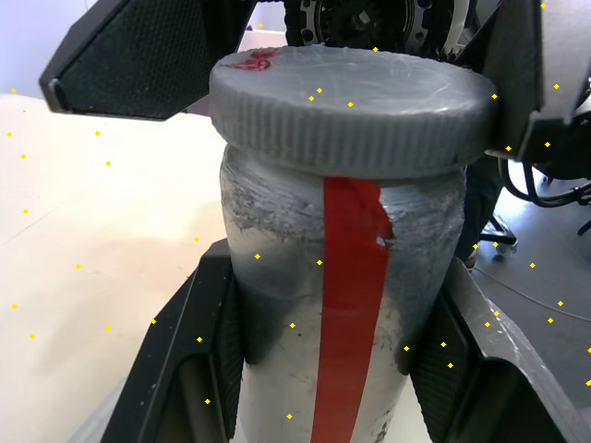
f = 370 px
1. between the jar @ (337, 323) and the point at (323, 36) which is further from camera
The point at (323, 36).
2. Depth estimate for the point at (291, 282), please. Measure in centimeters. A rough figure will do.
Approx. 6 cm.
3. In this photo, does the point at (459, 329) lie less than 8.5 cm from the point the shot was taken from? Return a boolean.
True
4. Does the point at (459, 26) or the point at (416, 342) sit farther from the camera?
The point at (459, 26).
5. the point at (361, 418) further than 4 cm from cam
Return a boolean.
True
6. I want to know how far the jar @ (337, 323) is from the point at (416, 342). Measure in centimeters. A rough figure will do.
Approx. 2 cm.
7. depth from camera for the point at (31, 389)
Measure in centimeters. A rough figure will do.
Approx. 20 cm.
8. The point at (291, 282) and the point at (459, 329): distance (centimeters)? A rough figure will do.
Approx. 3 cm.
